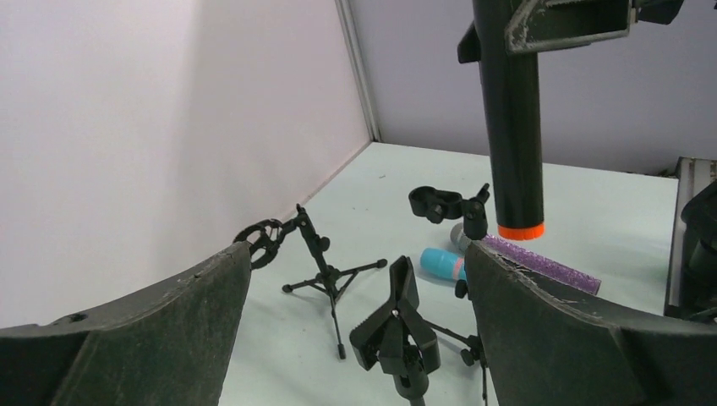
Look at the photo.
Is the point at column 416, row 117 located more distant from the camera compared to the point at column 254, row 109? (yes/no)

yes

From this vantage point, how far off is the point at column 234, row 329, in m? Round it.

approx. 0.13 m

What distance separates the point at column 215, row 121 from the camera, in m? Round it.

approx. 0.70 m

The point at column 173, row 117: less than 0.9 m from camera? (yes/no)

yes

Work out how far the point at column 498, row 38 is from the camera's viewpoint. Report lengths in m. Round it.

approx. 0.22 m

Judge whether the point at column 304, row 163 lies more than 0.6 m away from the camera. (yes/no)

yes

